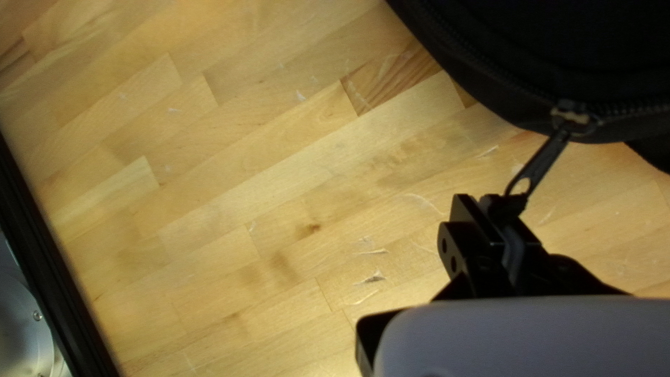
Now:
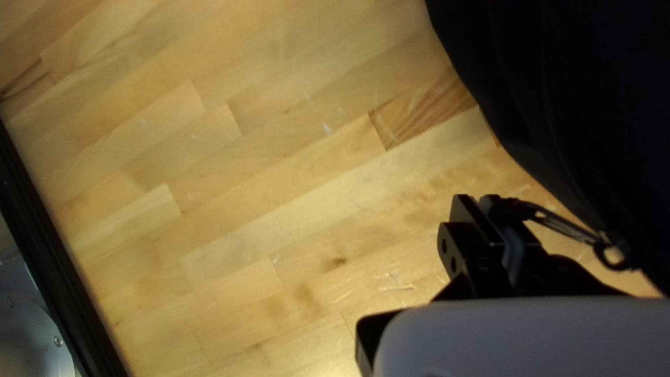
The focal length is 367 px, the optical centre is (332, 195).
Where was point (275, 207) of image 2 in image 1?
[251, 176]
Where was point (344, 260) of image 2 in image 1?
[319, 226]
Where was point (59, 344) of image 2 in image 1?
[38, 318]
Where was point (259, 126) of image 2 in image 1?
[235, 96]
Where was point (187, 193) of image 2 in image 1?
[165, 165]
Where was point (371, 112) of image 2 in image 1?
[342, 79]
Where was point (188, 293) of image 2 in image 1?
[166, 265]
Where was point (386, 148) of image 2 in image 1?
[358, 113]
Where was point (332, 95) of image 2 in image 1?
[305, 63]
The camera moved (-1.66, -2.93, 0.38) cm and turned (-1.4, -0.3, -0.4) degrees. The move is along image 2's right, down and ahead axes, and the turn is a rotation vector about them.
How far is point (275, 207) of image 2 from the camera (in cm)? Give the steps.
Same point in image 1: (251, 176)
Lens distortion: small
Corrected for the turn = (251, 176) rotated by (1.4, 0.3, 0.4) degrees = (253, 166)
Parallax in y = 166 - 207 = -41 px
Pixels from centre = 166 - 195 = -29 px
Depth = (focal length * move down - pixels from centre * move ahead) / parallax = (367 * (-2.93) - (-29) * 0.38) / (-41) = (-1075.31 - (-11.02)) / (-41) = -1064.29 / (-41) = 26.0 cm
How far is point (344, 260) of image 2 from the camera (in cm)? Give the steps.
Same point in image 1: (319, 226)
Lens distortion: small
Corrected for the turn = (319, 226) rotated by (1.4, 0.3, 0.4) degrees = (321, 217)
Parallax in y = 217 - 260 = -43 px
Pixels from centre = 217 - 195 = 22 px
Depth = (focal length * move down - pixels from centre * move ahead) / parallax = (367 * (-2.93) - 22 * 0.38) / (-43) = (-1075.31 - 8.36) / (-43) = -1083.67 / (-43) = 25.2 cm
